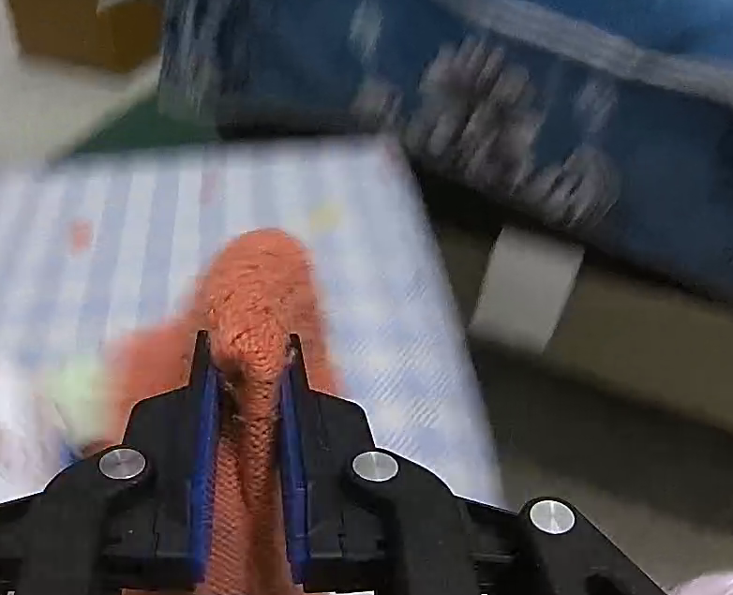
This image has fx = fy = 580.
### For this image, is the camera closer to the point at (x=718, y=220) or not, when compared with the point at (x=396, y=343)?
No.

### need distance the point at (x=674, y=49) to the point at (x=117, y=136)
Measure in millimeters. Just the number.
1063

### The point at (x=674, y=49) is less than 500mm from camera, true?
Yes.

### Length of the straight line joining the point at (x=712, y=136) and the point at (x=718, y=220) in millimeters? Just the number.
72

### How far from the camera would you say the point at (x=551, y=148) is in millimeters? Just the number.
415

